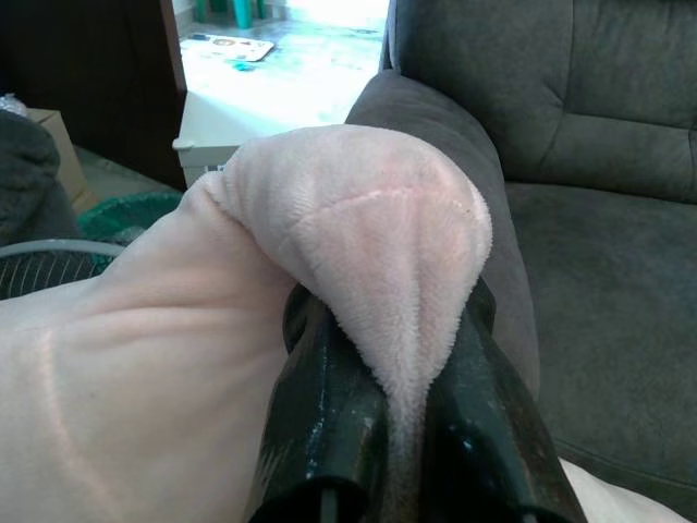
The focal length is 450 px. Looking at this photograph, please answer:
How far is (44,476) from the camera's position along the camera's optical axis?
0.10 metres

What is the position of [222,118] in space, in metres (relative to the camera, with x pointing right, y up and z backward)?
(-0.300, 0.328, -1.014)

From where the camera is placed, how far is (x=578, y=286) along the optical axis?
556 mm

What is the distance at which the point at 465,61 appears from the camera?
70.0 centimetres

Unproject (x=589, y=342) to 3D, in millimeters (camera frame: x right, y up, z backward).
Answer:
(271, -94, -498)

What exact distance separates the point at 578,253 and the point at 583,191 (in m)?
0.22

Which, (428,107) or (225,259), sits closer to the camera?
(225,259)

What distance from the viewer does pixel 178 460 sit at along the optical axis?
0.346ft

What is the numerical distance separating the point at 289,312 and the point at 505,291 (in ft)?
1.19

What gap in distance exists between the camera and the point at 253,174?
9.1 cm

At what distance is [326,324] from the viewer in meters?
0.06

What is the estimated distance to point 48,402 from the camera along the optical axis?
0.10 m

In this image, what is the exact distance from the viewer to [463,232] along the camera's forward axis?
63 mm

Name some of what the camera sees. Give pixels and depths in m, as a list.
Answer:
- pink pillow (359, 233): 0.060 m

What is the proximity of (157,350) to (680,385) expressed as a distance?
0.56 metres

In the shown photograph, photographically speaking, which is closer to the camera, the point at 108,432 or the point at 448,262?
the point at 448,262

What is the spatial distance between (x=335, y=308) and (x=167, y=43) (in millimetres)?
1182
